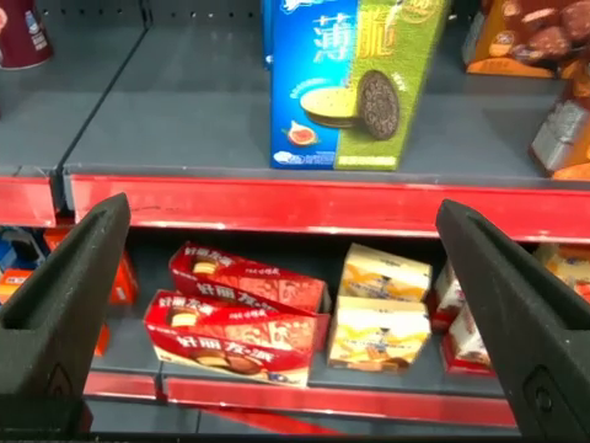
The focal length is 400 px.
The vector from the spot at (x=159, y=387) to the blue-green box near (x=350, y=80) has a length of 547mm.
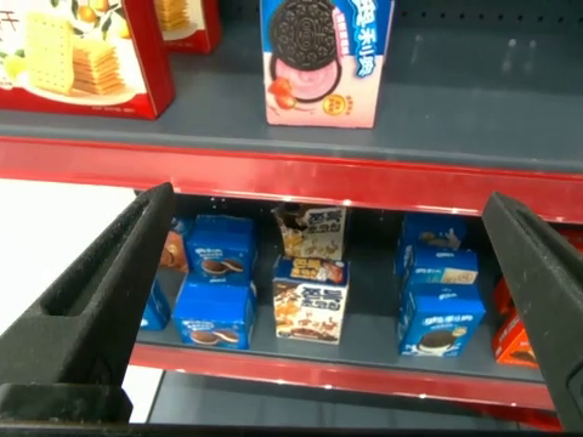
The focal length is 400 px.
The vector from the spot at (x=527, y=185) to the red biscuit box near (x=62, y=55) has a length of 393mm.
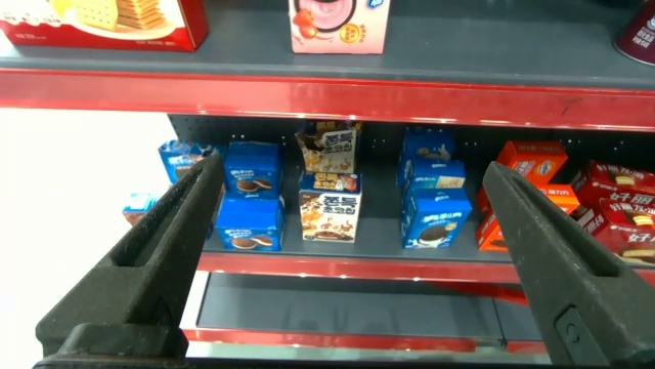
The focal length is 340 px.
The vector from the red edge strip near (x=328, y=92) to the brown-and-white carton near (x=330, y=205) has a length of 297mm.
